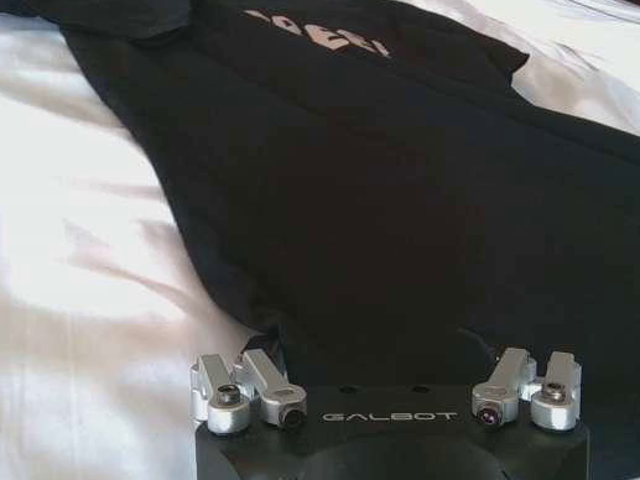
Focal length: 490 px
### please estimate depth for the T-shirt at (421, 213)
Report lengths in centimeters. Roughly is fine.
Looks like 29 cm.

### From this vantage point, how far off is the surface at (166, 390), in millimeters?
Estimated at 162 mm.

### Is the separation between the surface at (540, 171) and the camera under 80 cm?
yep

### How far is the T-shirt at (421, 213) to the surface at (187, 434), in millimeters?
They're about 187 mm apart.

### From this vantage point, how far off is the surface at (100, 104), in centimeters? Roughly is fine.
29 cm from the camera.

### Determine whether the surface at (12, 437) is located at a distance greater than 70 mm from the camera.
yep

